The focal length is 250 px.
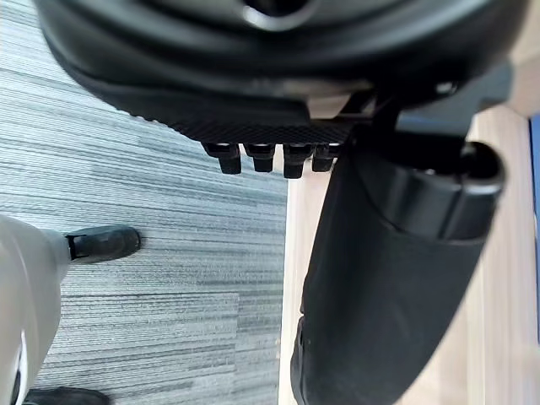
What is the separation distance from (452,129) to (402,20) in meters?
0.021

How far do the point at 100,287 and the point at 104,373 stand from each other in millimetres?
166

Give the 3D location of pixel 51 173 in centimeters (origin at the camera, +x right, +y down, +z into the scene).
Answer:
(-43.9, -8.0, 48.0)

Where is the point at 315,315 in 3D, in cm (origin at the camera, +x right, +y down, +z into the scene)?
(0.8, 2.5, 6.1)

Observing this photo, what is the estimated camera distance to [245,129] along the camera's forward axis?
0.211 feet

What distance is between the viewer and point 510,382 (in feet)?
0.850

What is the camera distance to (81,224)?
0.493 metres

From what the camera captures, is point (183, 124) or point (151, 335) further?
point (151, 335)

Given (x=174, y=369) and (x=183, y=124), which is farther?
(x=174, y=369)

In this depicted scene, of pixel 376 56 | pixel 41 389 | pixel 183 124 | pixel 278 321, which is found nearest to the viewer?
pixel 376 56

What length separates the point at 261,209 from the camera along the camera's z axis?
0.663 metres

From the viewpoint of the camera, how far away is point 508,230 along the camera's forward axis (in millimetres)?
276

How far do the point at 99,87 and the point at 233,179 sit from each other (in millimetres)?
599

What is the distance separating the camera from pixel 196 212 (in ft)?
1.939

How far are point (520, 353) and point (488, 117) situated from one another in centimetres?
26.1

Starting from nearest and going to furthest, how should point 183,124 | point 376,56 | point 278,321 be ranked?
point 376,56 → point 183,124 → point 278,321

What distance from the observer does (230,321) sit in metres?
0.604

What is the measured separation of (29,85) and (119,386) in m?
0.608

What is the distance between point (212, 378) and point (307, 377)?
0.622 metres

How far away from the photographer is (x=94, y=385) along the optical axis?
0.480m

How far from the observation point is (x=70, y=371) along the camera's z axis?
0.466 meters

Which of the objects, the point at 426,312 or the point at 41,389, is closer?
the point at 426,312

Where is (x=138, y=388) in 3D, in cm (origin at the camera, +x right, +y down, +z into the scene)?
(-29.1, 35.3, 51.2)
